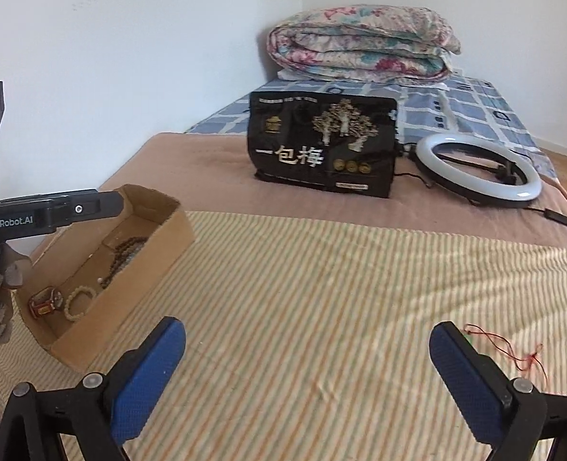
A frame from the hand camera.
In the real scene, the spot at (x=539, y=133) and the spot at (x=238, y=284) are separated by 178.3 centimetres, point to point.
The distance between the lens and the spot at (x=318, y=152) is 43.8 centimetres.
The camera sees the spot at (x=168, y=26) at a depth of 64.7 centimetres.
